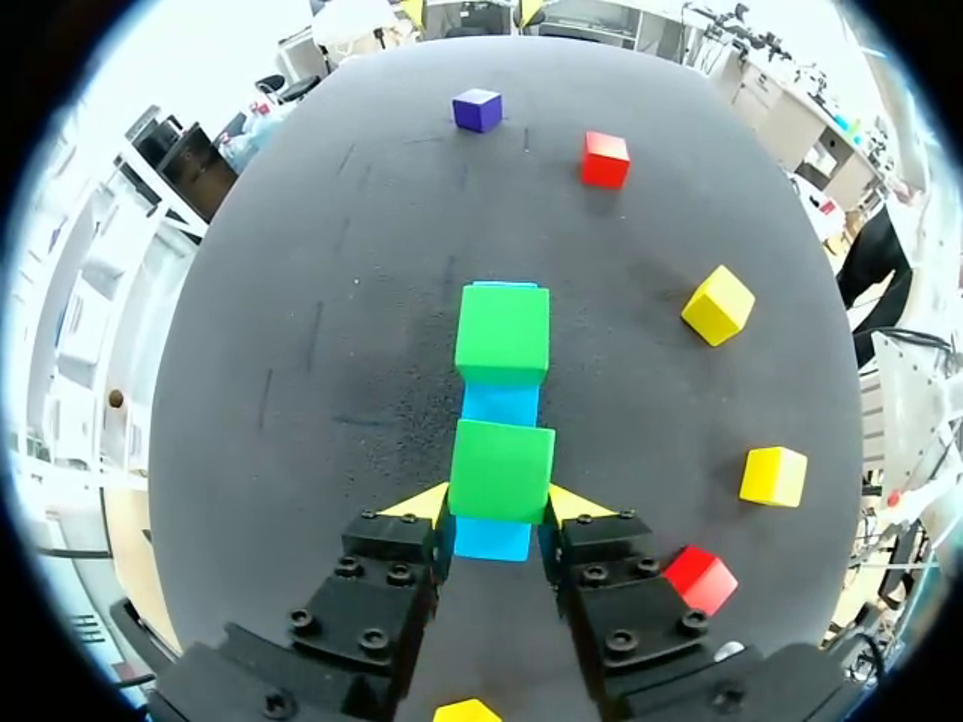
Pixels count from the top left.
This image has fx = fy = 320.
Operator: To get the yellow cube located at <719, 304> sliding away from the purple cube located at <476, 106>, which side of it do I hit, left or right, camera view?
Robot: left
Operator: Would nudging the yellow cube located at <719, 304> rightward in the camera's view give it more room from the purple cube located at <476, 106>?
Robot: yes
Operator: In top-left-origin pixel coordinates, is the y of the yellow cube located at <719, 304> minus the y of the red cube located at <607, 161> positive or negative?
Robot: positive
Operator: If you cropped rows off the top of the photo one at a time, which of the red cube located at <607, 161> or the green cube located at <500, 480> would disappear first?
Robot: the red cube
